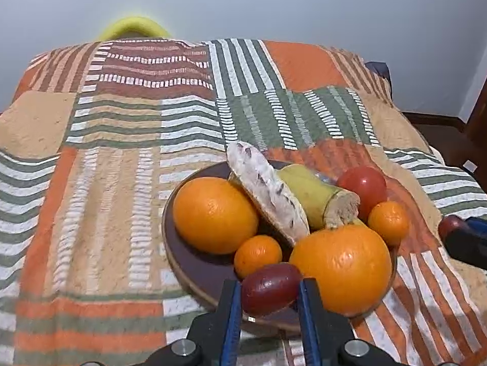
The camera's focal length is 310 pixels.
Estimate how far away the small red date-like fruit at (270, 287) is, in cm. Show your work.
Actual size: about 1.9 cm
Edges: (262, 267), (279, 310)
Size in the image = sqrt((279 - 262)^2 + (310 - 267)^2) = 46 px
Depth = focal length * actual size / size in the image = 310 * 1.9 / 46 = 12.8 cm
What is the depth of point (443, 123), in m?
1.942
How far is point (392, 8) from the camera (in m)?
1.232
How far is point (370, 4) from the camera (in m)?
1.198
